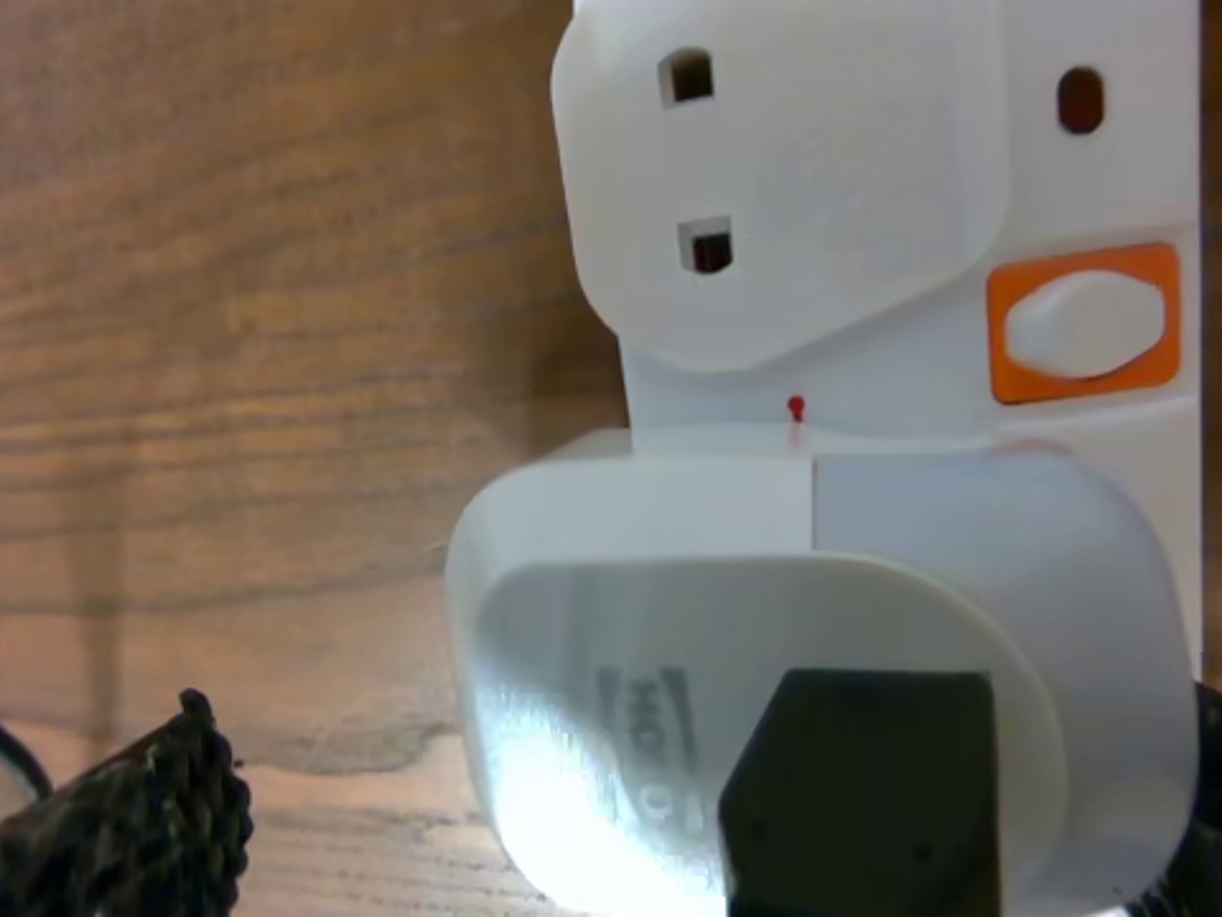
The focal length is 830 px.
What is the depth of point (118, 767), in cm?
7.8
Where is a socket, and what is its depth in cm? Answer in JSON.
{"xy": [1108, 154], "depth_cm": 8.4}
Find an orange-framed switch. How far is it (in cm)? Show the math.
Location: (1085, 324)
Edge pixels: (988, 334), (1178, 314)
Size in pixels = sqrt((1178 - 988)**2 + (334 - 314)**2) = 191 px
Physical size ~ 2.1 cm
Depth = focal length * physical size / size in pixels = 830 * 2.1 / 191 = 9.1 cm
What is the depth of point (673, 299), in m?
0.096
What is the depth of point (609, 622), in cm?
7.3
